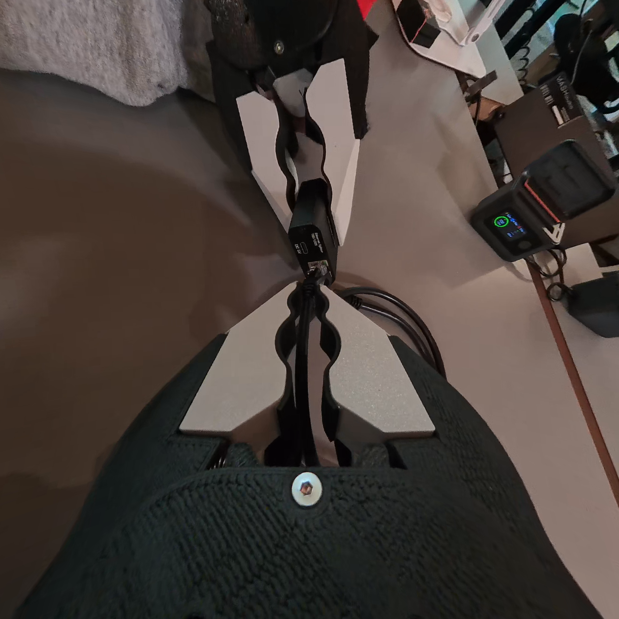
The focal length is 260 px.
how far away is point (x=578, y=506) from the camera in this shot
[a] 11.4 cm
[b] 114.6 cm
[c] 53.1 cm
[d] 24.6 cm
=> d
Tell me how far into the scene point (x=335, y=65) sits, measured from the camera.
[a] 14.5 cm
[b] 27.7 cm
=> a
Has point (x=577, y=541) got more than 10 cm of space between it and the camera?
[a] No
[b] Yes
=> b
